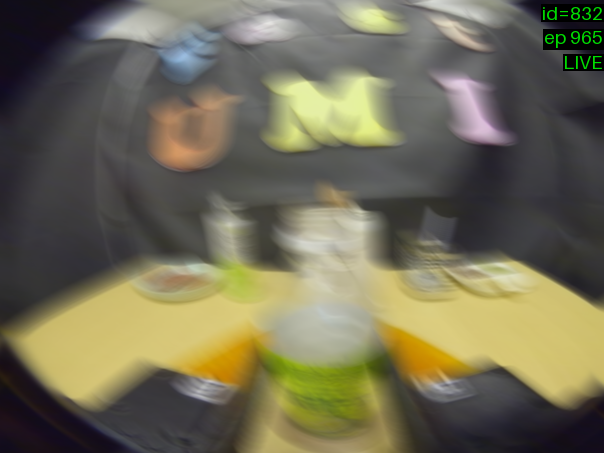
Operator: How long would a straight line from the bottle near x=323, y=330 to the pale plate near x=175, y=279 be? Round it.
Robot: About 56 cm.
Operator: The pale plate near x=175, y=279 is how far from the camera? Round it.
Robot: About 52 cm.
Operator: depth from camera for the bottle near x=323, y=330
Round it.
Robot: About 9 cm.
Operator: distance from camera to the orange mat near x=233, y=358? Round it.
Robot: About 9 cm.
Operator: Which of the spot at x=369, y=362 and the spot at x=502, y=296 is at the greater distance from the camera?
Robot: The spot at x=502, y=296.
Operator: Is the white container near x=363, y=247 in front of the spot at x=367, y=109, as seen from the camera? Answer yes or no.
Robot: Yes.
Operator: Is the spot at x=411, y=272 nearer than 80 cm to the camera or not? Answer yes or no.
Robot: Yes.
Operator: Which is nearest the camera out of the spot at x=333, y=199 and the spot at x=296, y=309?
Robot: The spot at x=296, y=309.
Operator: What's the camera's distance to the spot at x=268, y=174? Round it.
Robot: About 64 cm.
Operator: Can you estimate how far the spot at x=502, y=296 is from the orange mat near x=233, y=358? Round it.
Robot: About 46 cm.
